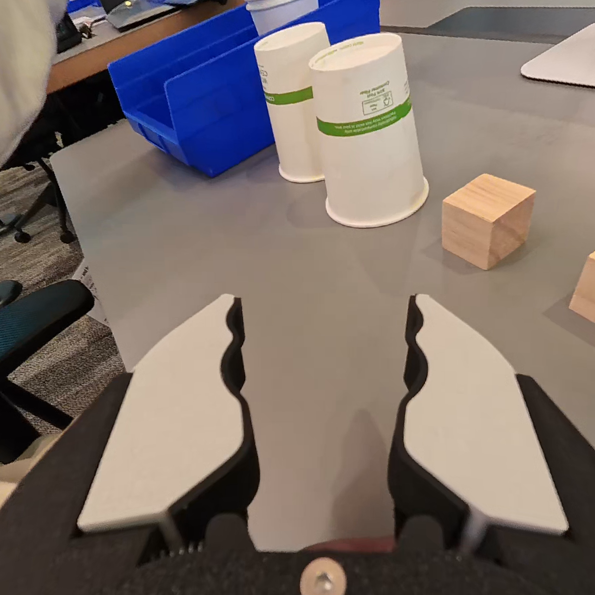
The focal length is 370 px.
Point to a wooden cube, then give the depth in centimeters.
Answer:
(486, 219), 21.4 centimeters

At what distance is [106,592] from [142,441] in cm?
2.8

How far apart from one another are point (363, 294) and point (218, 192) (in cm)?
23.8

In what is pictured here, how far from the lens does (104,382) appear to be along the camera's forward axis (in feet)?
4.407

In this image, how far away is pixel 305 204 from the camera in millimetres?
355

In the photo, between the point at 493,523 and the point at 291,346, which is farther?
the point at 291,346

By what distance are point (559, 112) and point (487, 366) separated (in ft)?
1.222

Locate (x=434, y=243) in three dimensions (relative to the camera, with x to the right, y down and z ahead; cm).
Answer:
(10.1, -3.9, 26.9)

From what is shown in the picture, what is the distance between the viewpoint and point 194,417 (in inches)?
3.09

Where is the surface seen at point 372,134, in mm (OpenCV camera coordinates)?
(52, -110, 261)

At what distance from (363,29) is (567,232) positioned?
1.178 ft

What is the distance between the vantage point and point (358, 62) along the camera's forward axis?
239 millimetres

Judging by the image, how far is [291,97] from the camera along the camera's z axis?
1.107 ft

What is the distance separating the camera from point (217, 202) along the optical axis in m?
0.405

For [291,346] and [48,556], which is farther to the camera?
[291,346]

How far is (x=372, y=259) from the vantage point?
0.904 feet

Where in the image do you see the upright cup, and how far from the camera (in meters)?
(285, 6), 0.452 meters

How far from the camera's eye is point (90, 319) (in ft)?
5.382

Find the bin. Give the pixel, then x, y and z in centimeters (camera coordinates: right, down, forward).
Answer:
(201, 110), at (-9.4, -18.5, 40.0)
